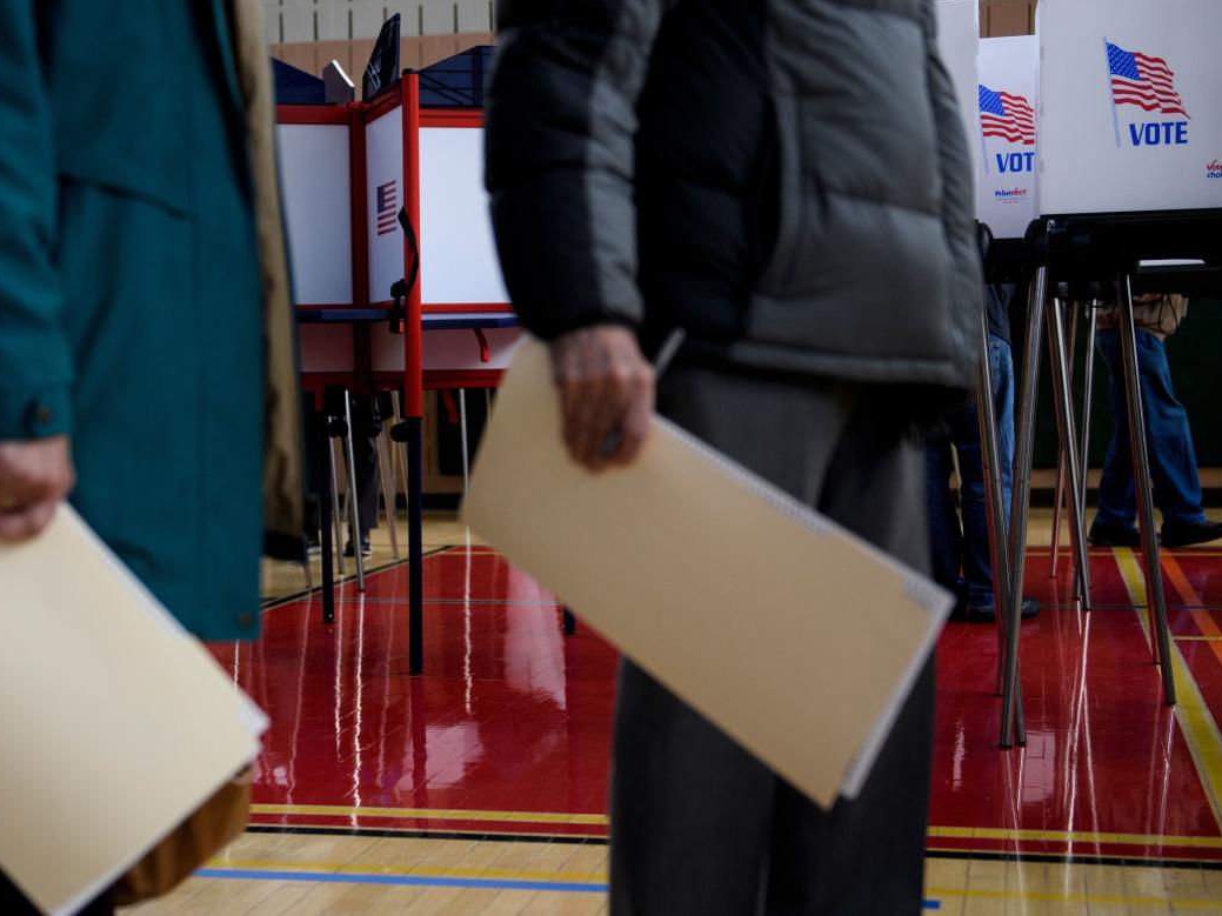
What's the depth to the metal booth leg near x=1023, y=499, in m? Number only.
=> 3.97
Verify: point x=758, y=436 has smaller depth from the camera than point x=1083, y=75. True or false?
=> true
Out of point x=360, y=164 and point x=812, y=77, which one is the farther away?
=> point x=360, y=164
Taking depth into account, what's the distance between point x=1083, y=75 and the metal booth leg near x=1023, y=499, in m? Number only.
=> 0.75
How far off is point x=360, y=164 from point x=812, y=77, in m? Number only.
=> 2.96
